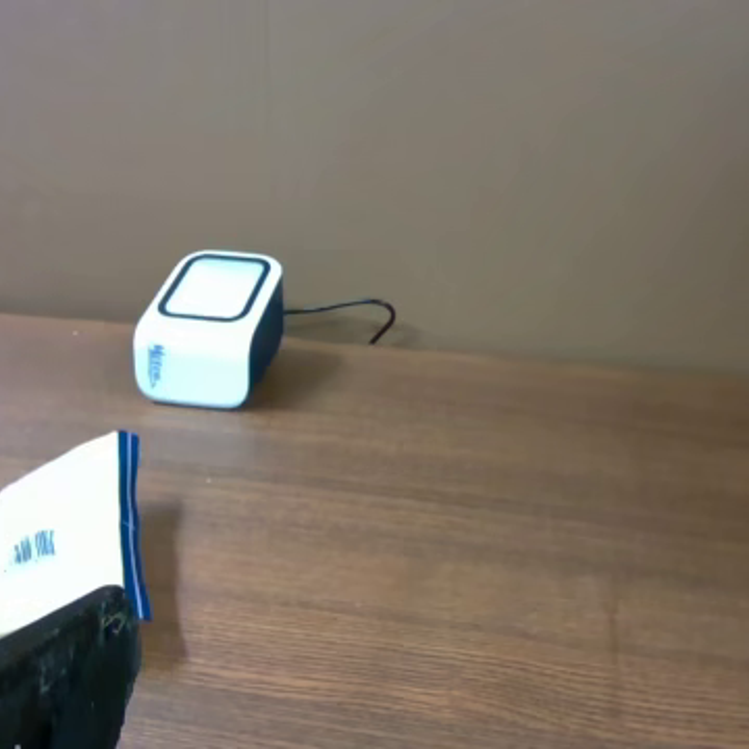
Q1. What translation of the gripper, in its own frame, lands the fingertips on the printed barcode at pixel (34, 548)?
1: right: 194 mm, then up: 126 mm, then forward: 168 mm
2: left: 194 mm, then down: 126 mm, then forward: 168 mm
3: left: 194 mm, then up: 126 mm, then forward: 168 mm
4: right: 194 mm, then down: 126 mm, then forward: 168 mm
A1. 2: left: 194 mm, then down: 126 mm, then forward: 168 mm

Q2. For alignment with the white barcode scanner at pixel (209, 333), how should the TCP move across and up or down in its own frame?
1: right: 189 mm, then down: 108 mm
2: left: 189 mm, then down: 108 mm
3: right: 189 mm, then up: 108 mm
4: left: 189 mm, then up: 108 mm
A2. 2: left: 189 mm, then down: 108 mm

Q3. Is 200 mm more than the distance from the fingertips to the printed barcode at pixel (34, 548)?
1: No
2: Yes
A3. 1: No

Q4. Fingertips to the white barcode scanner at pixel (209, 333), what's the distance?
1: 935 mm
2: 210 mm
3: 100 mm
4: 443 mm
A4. 4: 443 mm

